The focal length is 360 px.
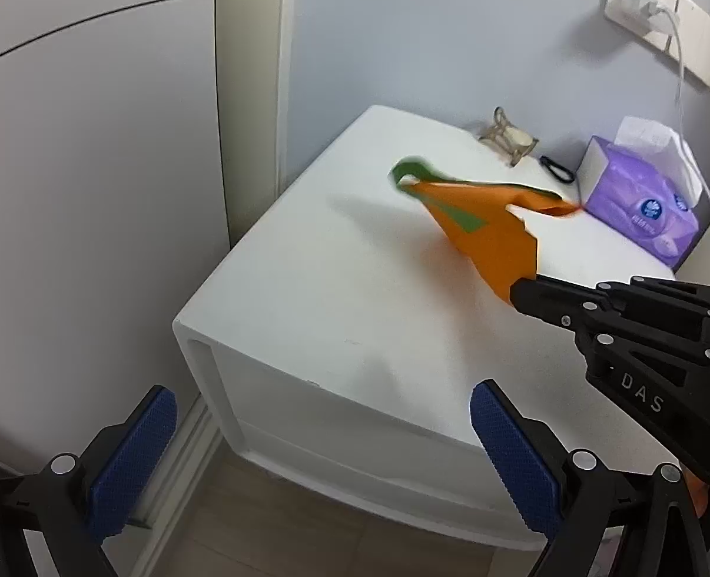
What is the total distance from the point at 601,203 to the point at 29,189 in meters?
0.465

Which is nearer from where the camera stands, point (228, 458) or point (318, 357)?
point (318, 357)

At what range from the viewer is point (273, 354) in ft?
0.532

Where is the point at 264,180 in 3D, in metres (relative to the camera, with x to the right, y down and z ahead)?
(-0.125, -0.151, 0.482)

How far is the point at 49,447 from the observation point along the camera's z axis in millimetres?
219

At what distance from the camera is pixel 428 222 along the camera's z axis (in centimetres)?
24.2

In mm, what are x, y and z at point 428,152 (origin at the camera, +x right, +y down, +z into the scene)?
(70, -125, 316)

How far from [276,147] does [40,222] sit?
0.318 metres

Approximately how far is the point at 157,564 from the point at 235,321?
56.8 centimetres

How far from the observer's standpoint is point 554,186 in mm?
321

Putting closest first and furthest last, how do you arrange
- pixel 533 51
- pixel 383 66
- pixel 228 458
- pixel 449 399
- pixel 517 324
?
pixel 449 399, pixel 517 324, pixel 533 51, pixel 383 66, pixel 228 458

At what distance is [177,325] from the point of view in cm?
17.2

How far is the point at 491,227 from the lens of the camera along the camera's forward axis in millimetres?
165

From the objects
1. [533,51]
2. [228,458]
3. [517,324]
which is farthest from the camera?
[228,458]

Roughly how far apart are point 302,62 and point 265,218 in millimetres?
277

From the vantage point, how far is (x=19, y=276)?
0.174 m

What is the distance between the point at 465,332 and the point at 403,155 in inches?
7.26

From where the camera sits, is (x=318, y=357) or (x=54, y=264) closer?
(x=318, y=357)

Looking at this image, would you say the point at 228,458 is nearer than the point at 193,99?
No

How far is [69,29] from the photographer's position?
0.136 metres

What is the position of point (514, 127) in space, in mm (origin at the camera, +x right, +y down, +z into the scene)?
(169, -166, 328)

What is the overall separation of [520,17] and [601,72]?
4.13 inches

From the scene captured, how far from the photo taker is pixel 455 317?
0.190 meters
